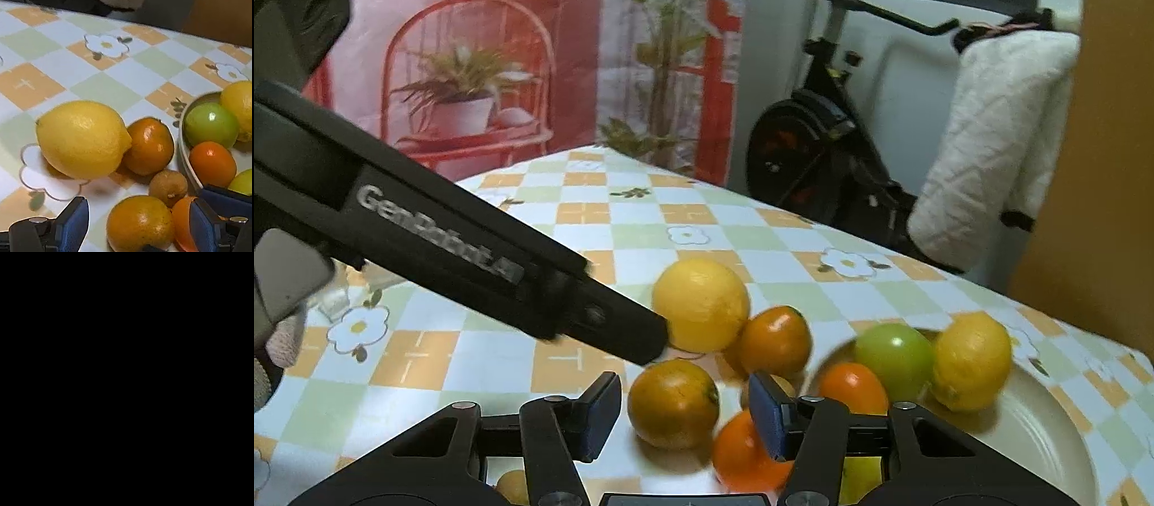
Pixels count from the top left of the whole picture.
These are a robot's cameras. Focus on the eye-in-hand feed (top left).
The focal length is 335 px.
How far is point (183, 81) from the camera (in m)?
0.396
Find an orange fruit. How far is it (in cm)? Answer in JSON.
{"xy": [213, 163], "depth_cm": 25.8}
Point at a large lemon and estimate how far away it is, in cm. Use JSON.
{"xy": [82, 138], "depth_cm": 21.4}
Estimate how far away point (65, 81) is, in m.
0.322
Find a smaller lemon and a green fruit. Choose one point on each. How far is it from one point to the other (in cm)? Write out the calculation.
Smaller lemon: at (246, 110), depth ≈ 30.4 cm
Green fruit: at (211, 125), depth ≈ 28.2 cm
Gap in the image plane ≈ 4.2 cm
Depth gap = 30.4 − 28.2 = 2.2 cm
Total distance = √(gap in the image plane² + depth gap²) = √(4.2² + 2.2²) = 4.7 cm
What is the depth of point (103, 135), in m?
0.219
